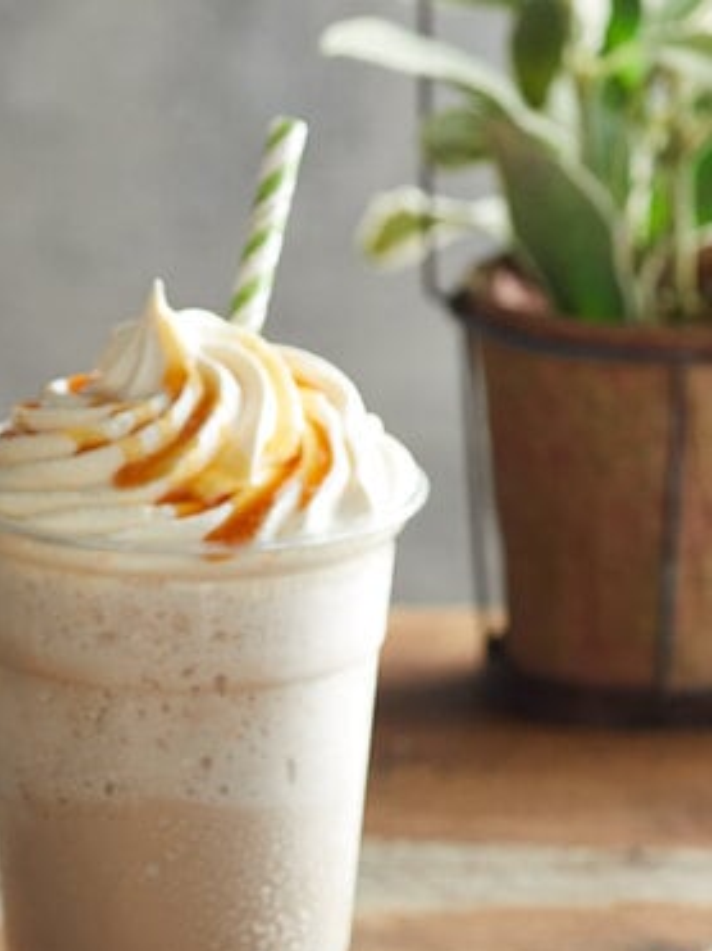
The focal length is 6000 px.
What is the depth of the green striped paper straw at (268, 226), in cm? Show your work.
Opposite edges: (290, 117), (244, 329)
Physical size ≈ 4.1 cm
Apparent size = √((290 − 244)² + (329 − 117)²) = 217 px
Distance from the camera = focal length × physical size / apparent size = 6000 × 4.1 / 217 = 113.4 cm
